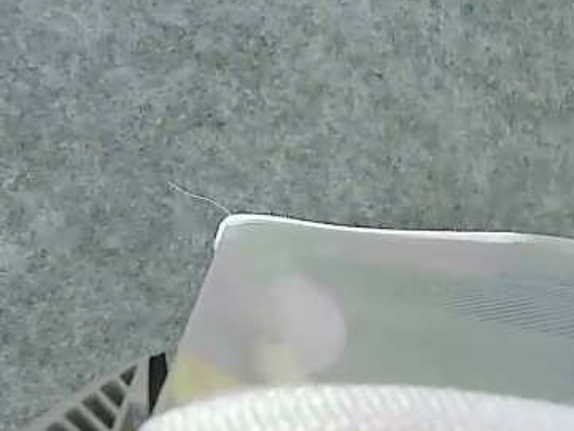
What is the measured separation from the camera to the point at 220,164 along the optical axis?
269mm

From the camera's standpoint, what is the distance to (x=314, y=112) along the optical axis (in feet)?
0.93

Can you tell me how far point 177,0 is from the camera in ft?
0.88

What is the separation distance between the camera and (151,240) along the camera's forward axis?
258 millimetres

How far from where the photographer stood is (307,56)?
0.28 m

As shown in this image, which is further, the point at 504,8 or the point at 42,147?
the point at 504,8

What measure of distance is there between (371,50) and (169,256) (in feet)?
0.37

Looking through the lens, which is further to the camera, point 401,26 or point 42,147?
point 401,26

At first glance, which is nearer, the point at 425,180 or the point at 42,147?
the point at 42,147

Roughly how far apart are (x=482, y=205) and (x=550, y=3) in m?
0.09

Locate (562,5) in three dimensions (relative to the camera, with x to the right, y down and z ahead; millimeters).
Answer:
(113, -86, 325)

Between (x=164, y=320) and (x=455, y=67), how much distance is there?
15.4cm

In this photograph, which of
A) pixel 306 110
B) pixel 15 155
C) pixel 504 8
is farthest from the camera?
pixel 504 8

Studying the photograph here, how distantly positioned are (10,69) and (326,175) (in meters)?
0.12

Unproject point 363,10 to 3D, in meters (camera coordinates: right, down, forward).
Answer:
(0.029, -0.079, 0.293)

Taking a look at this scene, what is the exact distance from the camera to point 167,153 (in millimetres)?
262

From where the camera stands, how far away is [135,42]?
0.26 meters

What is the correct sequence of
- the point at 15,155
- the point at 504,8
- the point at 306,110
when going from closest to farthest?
1. the point at 15,155
2. the point at 306,110
3. the point at 504,8

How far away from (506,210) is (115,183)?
0.16m

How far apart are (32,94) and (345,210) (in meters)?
0.12

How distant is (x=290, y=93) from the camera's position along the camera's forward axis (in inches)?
11.02

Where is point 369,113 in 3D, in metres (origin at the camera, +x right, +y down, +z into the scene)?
(0.032, -0.039, 0.290)

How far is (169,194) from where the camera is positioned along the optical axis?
261 millimetres
